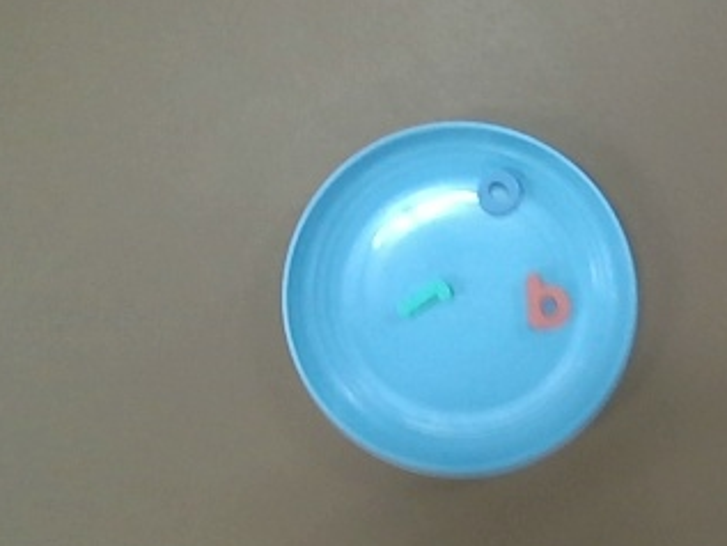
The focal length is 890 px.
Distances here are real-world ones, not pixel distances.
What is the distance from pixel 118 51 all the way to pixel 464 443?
302 millimetres

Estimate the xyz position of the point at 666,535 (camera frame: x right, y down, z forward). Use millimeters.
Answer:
(180, 157, 513)

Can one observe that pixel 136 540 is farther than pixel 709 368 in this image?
Yes

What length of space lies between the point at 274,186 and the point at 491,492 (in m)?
0.22

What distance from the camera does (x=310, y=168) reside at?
52.6 centimetres

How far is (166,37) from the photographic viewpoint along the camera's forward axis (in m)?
0.53

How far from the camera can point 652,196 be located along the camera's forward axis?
0.50 meters

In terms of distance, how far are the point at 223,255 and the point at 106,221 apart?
0.07 m

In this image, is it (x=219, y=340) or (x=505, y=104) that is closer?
(x=505, y=104)

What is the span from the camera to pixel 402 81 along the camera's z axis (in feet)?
1.69

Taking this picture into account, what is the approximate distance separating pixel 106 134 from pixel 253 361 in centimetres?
15.7

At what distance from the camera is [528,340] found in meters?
0.51

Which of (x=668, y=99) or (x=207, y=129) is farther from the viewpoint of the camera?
(x=207, y=129)

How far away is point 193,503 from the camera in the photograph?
0.55 m

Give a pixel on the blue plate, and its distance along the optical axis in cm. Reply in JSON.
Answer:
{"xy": [388, 386], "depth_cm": 52.3}

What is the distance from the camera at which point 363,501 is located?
53.7cm

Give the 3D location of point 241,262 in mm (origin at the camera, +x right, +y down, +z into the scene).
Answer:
(-69, -6, 536)

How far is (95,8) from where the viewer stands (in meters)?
0.54
